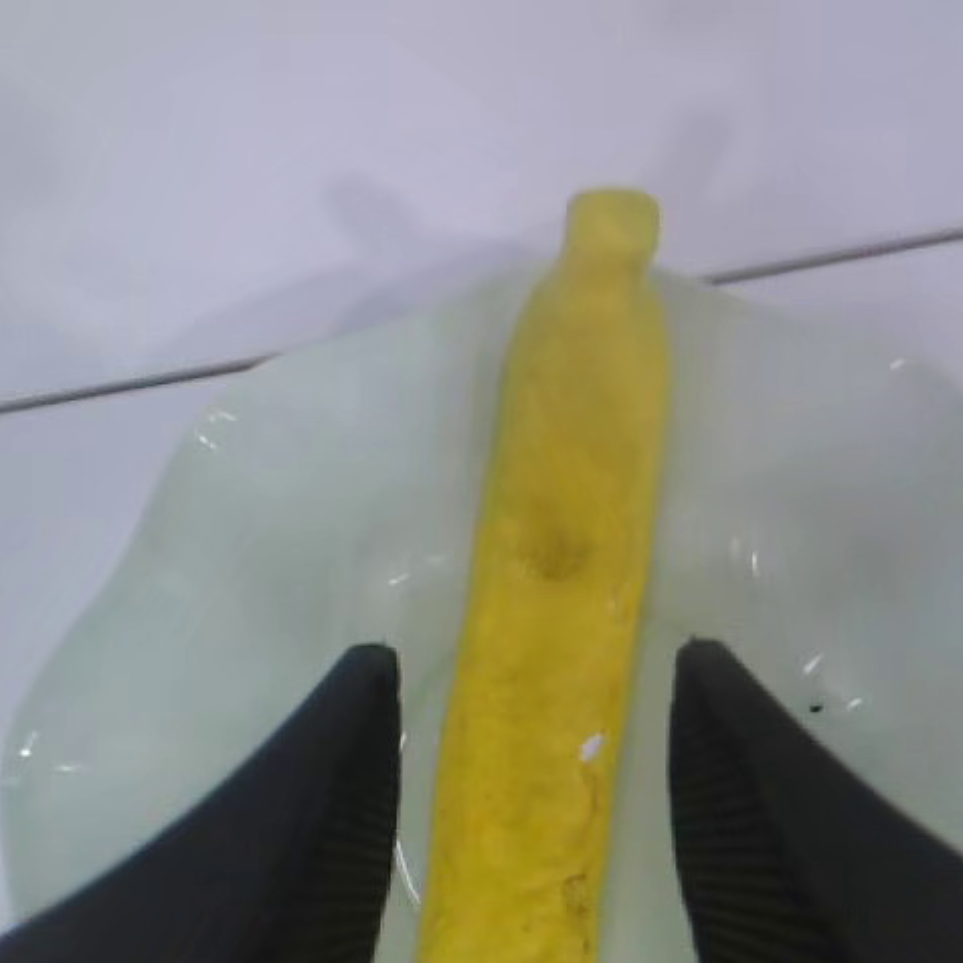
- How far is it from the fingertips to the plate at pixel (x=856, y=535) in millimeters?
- around 125mm
